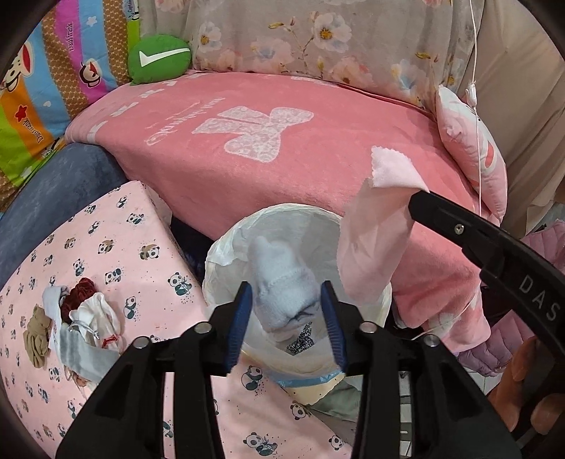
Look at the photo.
**Question:** Say whether point (100,240) sits closer to the lens than point (364,248) does.
**Answer:** nope

**Question:** Quick one: depth of point (190,206)? Tell me briefly.
**Answer:** Depth: 46.4 cm.

**Question:** What's the distance between point (100,240) and the white-lined bin at (226,254)? Answer in a sentence.
**Answer:** I'd say 24.7 cm.

**Question:** Tell me the depth offset from point (222,258) to point (281,94). Tell me briefly.
**Answer:** Close to 31.7 cm.

